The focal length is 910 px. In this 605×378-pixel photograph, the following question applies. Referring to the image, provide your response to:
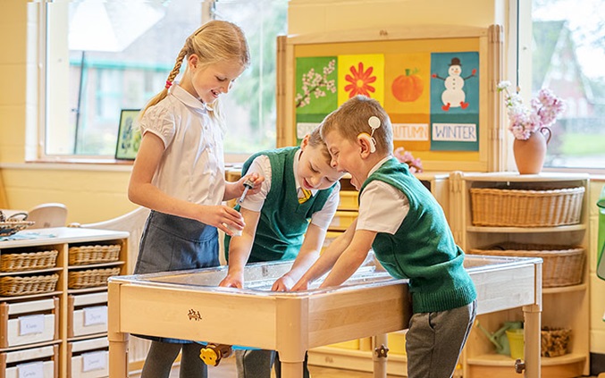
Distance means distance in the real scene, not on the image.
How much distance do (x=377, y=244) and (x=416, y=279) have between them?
12 centimetres

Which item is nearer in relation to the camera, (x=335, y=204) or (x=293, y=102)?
(x=335, y=204)

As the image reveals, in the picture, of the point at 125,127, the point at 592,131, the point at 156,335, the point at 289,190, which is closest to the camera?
the point at 156,335

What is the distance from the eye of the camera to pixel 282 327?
5.82 feet

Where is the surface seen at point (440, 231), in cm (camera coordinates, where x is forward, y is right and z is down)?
(206, 31, 10)

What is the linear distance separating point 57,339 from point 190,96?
5.29ft

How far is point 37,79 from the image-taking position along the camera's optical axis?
5.47 meters

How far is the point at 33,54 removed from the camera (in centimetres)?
543

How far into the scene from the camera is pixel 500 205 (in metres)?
3.85

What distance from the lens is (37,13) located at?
5461 millimetres

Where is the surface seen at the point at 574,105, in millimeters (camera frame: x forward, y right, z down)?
(4270, 1280, -392)

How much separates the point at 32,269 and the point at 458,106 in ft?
6.57

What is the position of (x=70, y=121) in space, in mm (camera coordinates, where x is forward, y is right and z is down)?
(5578, -1431, -418)

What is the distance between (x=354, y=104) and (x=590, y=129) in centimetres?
245

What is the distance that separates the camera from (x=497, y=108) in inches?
159

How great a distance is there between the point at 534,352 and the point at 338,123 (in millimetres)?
980

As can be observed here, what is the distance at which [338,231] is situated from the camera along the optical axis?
407 cm

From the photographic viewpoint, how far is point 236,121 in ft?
16.5

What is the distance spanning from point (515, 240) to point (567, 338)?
0.49 m

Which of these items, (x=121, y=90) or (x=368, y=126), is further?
(x=121, y=90)

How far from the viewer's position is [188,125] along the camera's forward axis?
2236 mm

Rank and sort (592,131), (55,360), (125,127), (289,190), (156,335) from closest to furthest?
(156,335)
(289,190)
(55,360)
(592,131)
(125,127)
